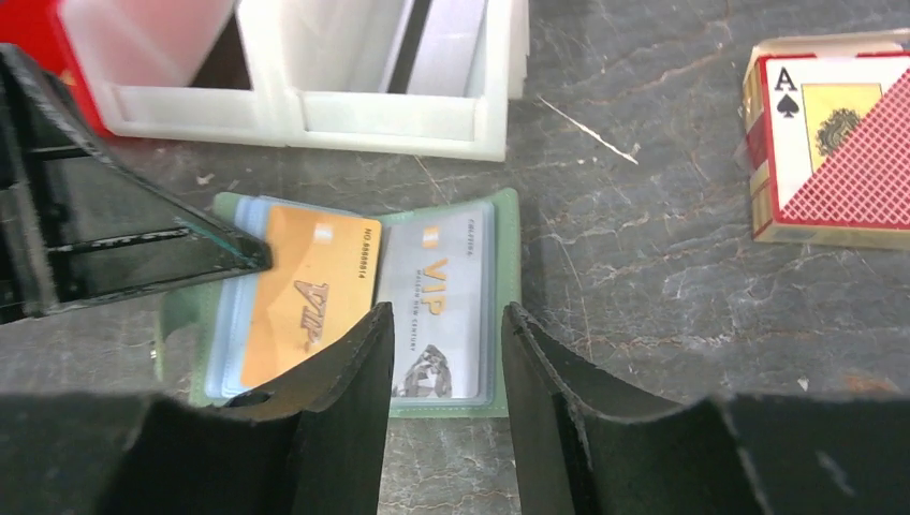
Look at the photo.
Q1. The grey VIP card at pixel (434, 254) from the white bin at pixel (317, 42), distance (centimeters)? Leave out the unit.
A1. 14.2

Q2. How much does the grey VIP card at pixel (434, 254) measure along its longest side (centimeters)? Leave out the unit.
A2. 8.6

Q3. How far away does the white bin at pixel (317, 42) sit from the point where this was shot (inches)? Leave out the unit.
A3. 10.2

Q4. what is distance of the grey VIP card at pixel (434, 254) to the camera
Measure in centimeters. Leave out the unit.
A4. 22.0

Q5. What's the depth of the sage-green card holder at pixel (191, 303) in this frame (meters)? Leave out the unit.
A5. 0.218

